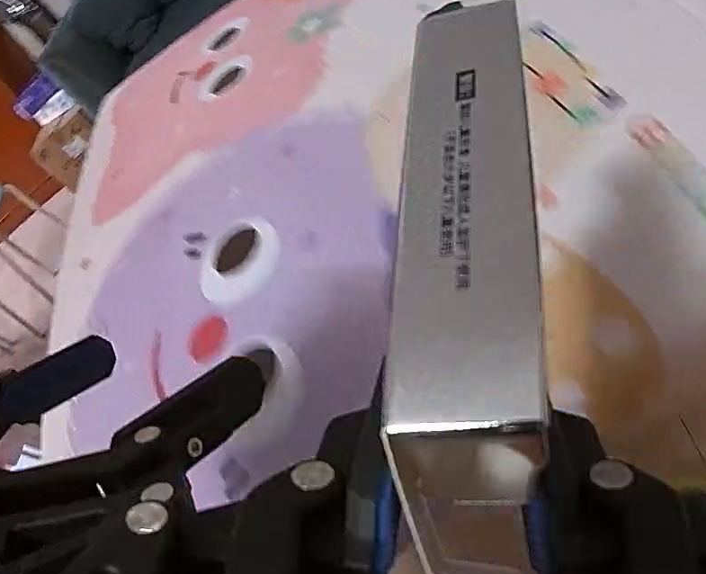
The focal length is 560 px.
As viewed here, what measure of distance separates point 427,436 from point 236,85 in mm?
503

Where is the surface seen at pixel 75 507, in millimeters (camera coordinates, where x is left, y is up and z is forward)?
(61, -48, 101)

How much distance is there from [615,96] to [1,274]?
2.746 metres

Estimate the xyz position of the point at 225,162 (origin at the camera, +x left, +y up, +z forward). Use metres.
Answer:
(0.109, 0.101, 0.446)

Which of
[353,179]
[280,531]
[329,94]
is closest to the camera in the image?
[280,531]

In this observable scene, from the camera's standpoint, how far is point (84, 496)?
11.3 centimetres

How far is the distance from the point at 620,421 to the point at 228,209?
308 millimetres

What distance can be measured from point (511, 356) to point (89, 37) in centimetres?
180.4

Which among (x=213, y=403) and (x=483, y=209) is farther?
(x=213, y=403)

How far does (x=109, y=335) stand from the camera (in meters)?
0.415

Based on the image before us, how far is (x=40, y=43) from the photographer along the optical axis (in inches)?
79.94

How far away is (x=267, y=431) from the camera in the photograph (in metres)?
0.291

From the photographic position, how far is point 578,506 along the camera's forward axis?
73mm

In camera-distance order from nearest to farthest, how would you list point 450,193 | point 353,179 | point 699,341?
point 450,193 < point 699,341 < point 353,179

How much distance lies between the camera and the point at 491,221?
8.9 centimetres

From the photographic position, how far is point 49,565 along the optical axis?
3.15 inches

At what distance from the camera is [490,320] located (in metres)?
0.081

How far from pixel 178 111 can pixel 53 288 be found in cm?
171.7

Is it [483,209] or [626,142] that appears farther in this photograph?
[626,142]

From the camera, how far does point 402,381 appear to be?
0.081 metres

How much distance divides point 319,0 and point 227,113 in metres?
0.167

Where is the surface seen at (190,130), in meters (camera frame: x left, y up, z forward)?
(0.164, 0.147, 0.510)
